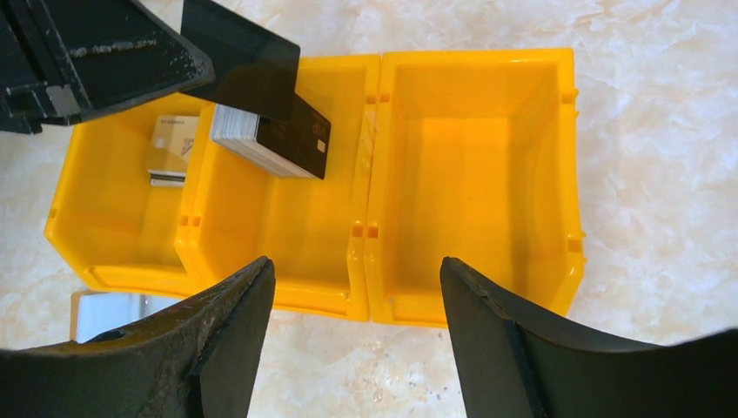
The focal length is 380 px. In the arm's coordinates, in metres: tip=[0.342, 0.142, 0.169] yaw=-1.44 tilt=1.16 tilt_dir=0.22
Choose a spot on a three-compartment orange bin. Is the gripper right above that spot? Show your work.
Three-compartment orange bin: at (449, 183)
Going straight down, the gripper lands at: (395, 287)
Offset right in the picture ≈ 0.040 m
Offset up in the picture ≈ 0.084 m
Picture right, in the arm's axes = (cos(yaw), sin(yaw)) = (cos(-1.44), sin(-1.44)) = (0.130, -0.991)
Picture up, in the arm's axes = (-sin(yaw), cos(yaw)) = (0.991, 0.130)
Move = offset right · picture right + offset up · picture up = 0.040 · (0.130, -0.991) + 0.084 · (0.991, 0.130) = (0.088, -0.029) m
New position = tip + move = (0.342, 0.142) + (0.088, -0.029) = (0.430, 0.113) m
Distance to move = √(0.088² + (-0.029)²) = 0.093 m
Lined up (within 0.02 m)? 0.093 ≥ 0.02, so no
